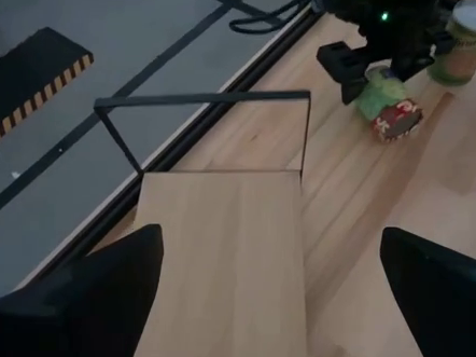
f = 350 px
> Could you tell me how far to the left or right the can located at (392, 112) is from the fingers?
17.5 centimetres to the right.
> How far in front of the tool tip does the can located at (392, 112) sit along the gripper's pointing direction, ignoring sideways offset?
35.9 centimetres.
